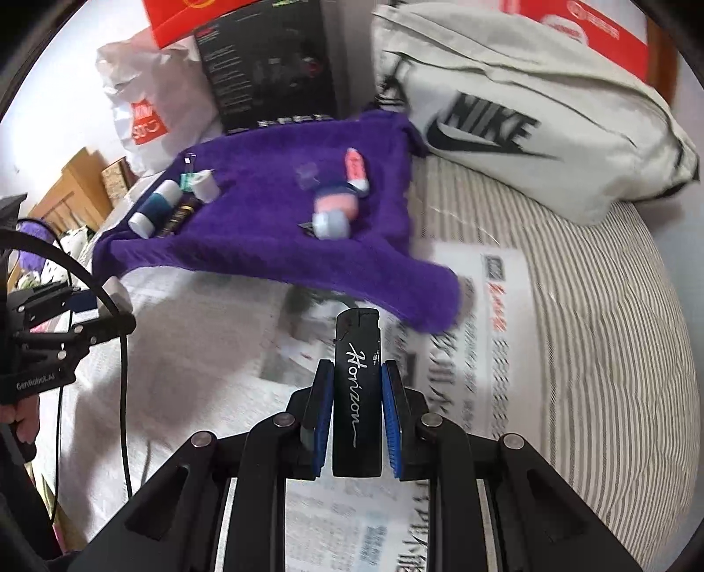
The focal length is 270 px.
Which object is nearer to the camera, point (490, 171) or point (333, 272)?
point (333, 272)

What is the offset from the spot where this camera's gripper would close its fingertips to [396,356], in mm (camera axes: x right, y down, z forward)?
(22, -2, 29)

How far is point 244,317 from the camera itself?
185 millimetres

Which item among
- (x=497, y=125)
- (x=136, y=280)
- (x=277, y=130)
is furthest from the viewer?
(x=277, y=130)

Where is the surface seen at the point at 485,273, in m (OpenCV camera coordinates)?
(0.090, -0.019, 0.175)

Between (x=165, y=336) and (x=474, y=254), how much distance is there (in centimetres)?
25.4

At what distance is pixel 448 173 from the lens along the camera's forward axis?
0.844 ft

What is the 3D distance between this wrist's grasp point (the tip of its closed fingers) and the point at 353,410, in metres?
0.023

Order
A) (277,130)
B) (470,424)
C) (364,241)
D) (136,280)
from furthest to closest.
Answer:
(277,130) > (136,280) > (364,241) > (470,424)

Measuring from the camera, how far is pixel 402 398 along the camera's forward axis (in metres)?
0.091

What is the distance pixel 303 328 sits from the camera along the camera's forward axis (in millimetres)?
176

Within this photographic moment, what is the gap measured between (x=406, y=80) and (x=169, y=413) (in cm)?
36.4

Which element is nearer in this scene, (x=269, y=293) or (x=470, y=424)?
(x=470, y=424)

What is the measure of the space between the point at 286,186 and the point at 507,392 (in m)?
0.268

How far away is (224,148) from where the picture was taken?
0.308m

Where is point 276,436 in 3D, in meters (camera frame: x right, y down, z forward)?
(-0.024, 0.040, 0.070)

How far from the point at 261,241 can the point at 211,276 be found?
0.076m

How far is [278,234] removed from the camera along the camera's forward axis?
220 millimetres

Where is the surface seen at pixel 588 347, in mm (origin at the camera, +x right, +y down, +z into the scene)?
(170, 35, 143)

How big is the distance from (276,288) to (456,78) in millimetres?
256

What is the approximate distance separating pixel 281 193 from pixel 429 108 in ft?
0.582

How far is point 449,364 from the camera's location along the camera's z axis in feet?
0.495

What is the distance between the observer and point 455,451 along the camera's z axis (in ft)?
0.208

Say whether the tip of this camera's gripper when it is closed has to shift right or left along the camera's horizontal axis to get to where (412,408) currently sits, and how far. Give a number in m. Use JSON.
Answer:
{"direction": "right", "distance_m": 0.018}

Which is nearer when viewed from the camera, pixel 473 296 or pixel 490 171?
pixel 473 296

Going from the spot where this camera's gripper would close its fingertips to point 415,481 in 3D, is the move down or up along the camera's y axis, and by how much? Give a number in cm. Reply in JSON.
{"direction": "down", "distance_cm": 5.7}

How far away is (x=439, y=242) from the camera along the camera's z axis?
20.0cm
